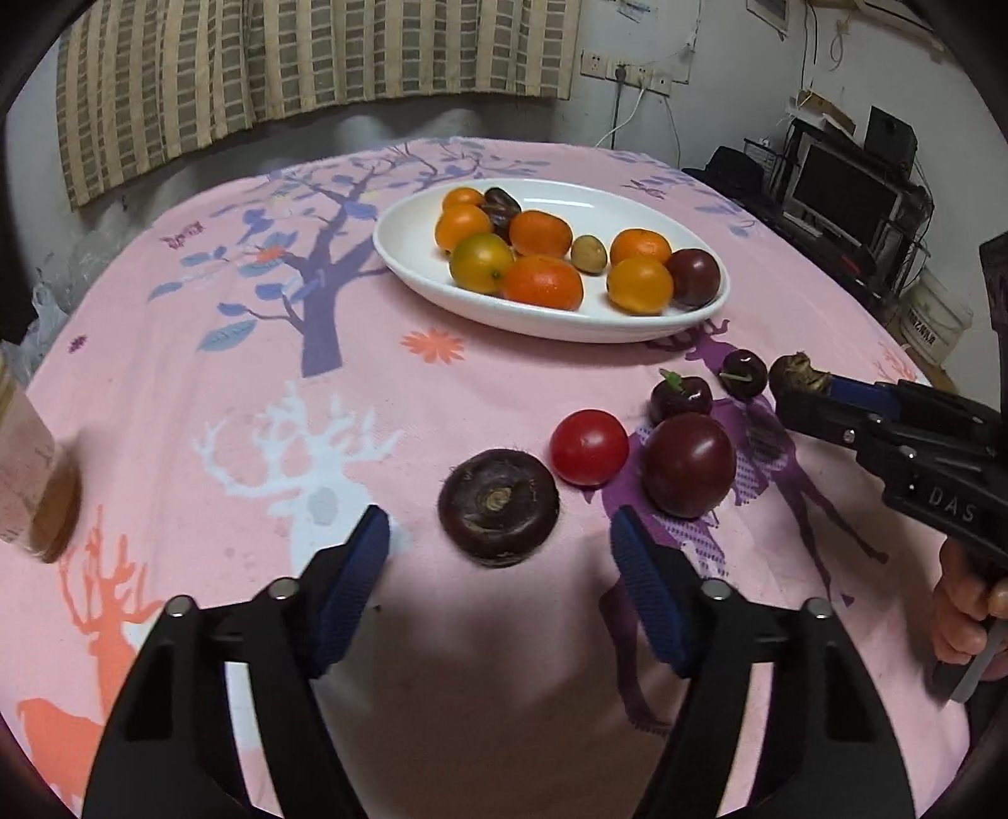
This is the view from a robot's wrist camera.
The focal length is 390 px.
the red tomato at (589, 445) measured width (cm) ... 2.9
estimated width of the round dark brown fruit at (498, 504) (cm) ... 4.1
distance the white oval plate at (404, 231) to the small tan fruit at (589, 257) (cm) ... 13.6
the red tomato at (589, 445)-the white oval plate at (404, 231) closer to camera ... red tomato
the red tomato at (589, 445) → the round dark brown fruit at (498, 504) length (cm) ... 4.1
